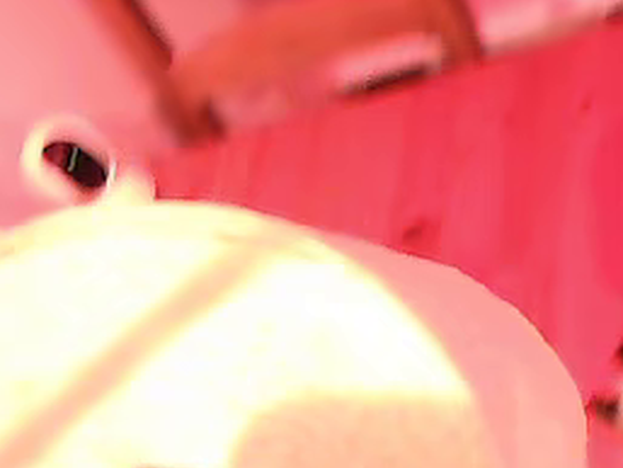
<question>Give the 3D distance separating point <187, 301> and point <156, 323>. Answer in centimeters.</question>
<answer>0.4</answer>
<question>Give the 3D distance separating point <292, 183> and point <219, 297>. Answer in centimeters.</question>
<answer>82.1</answer>
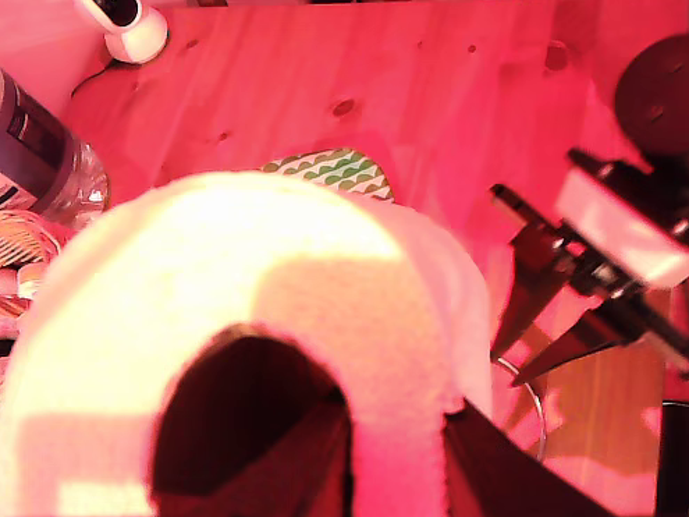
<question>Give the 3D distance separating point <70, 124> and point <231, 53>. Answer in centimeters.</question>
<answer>22.9</answer>
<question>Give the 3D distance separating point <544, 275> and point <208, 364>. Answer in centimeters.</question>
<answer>30.3</answer>
